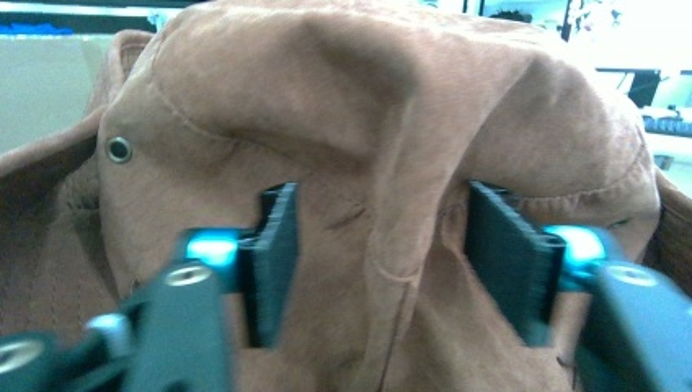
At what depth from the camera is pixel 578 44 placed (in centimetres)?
131.3

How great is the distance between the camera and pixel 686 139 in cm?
103.4

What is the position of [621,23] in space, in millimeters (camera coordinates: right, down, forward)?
(965, -602, 1234)

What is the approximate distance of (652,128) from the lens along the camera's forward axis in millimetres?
1113

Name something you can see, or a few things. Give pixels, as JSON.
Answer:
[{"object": "crown", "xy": [343, 123]}]

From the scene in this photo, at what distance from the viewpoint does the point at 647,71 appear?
4.080 ft

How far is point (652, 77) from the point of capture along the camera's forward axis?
4.286ft

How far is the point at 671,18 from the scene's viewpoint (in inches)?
46.00

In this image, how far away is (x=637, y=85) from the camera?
1.350 meters

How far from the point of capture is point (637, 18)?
1.209 meters

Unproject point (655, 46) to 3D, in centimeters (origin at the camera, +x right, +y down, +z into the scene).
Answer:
(106.3, -51.1, 121.1)
